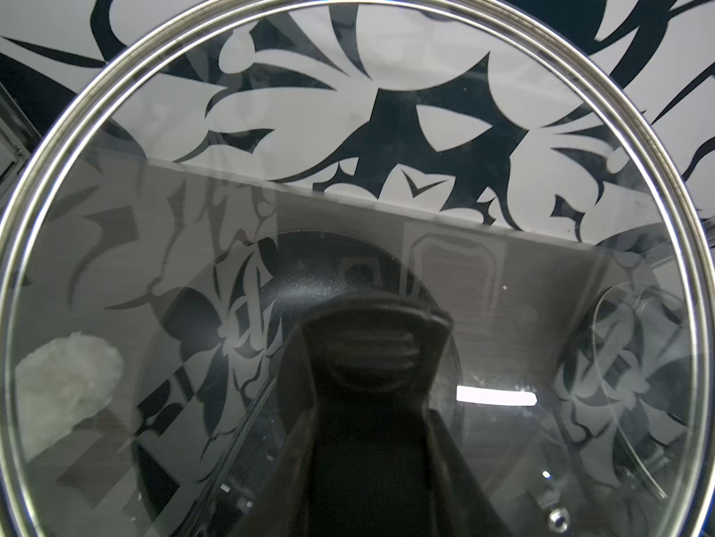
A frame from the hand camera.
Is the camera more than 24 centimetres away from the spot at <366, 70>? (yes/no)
yes
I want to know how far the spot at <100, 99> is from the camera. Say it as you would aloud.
twelve centimetres
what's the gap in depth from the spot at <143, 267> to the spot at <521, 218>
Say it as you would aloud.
sixteen centimetres
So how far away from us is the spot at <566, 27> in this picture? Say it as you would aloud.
thirty-two centimetres
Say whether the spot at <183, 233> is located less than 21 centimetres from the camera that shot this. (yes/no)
no
